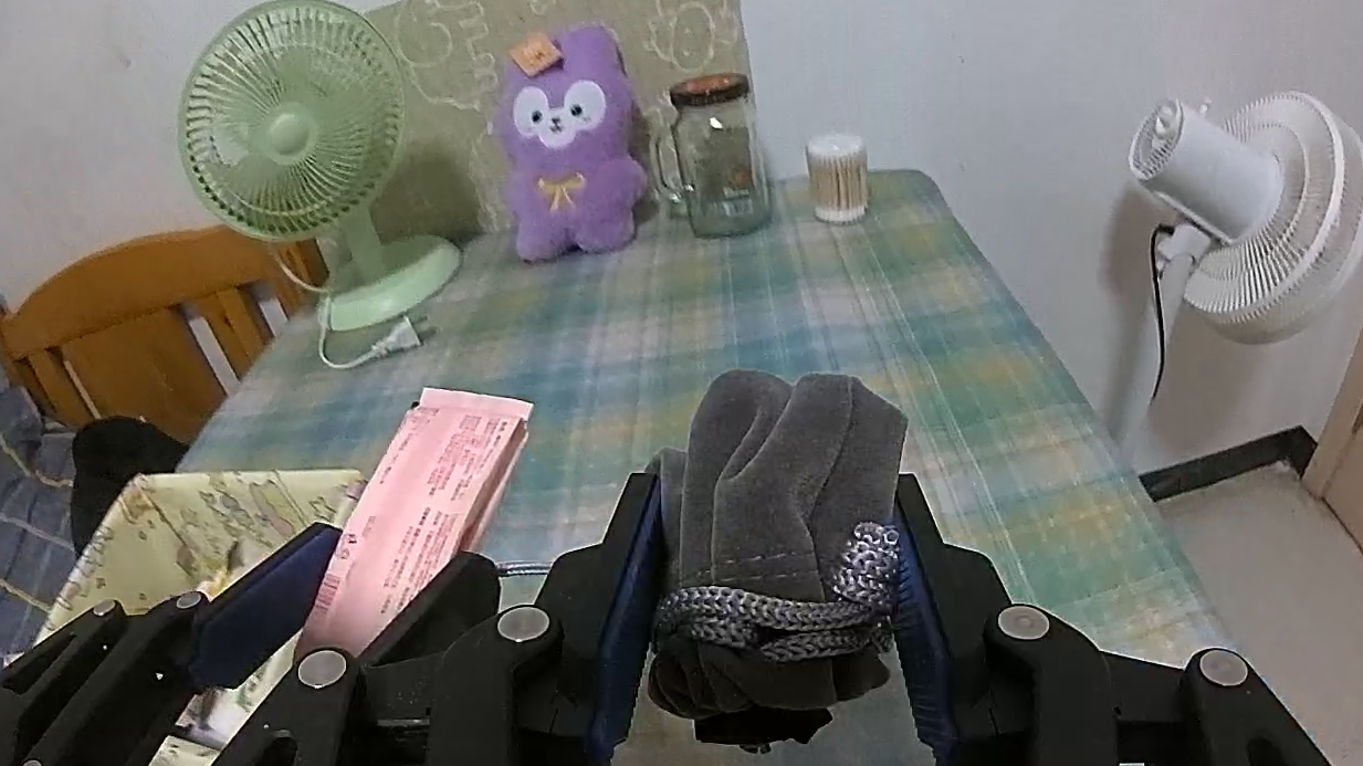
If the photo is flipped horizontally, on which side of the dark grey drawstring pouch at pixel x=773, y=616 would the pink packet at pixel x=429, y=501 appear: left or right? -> right
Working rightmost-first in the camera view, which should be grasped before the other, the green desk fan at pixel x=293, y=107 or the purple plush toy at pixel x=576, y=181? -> the purple plush toy
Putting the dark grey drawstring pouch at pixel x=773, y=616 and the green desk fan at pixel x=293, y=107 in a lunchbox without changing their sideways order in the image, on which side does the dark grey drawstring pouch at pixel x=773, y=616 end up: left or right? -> right
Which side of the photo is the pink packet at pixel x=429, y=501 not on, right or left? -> right
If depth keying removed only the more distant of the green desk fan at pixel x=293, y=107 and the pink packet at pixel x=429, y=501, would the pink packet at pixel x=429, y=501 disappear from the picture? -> no
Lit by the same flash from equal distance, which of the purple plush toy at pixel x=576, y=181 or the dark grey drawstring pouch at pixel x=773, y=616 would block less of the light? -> the dark grey drawstring pouch
